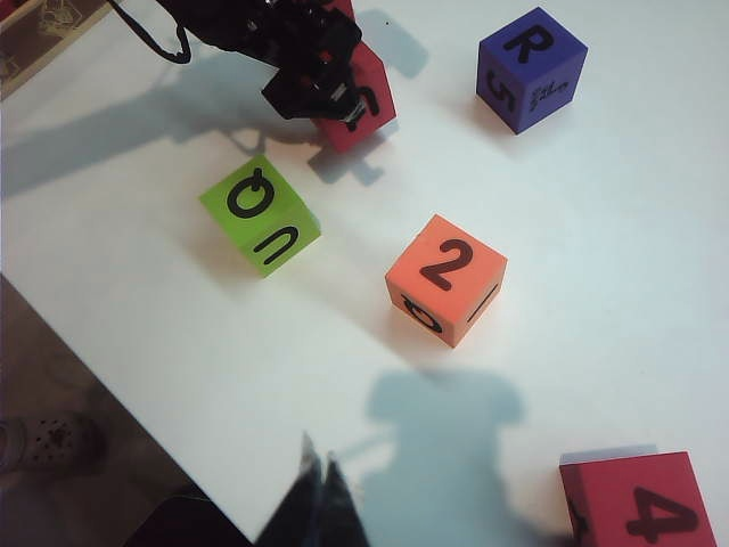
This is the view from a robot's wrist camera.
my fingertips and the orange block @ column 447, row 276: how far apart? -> 20.8cm
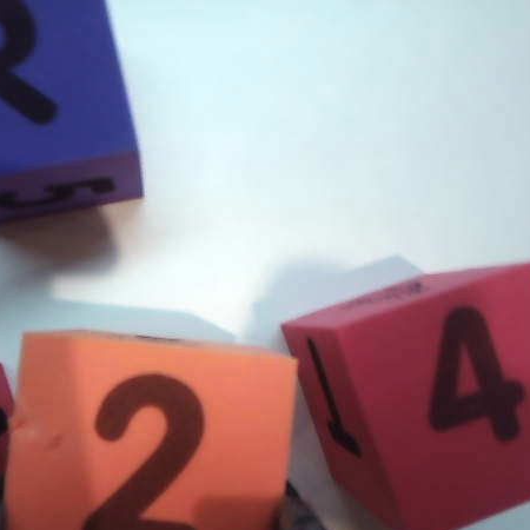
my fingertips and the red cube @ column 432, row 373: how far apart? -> 6.9cm
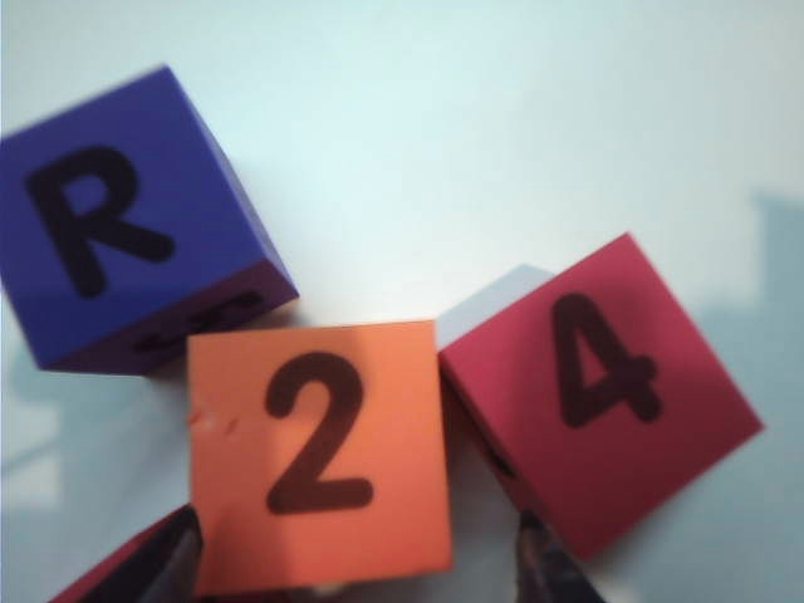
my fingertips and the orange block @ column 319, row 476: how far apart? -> 2.1cm
